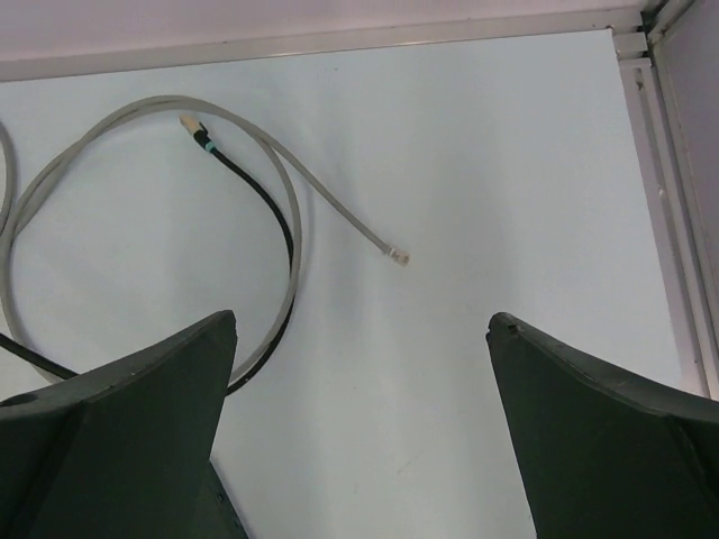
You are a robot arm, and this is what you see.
The camera depth at point (418, 491) is 0.380 m.
The camera depth at point (700, 286) is 0.426 m.
The camera depth at point (24, 211) is 0.433 m.
The camera depth at point (493, 386) is 0.398 m.
The camera depth at point (201, 399) is 0.121 m.
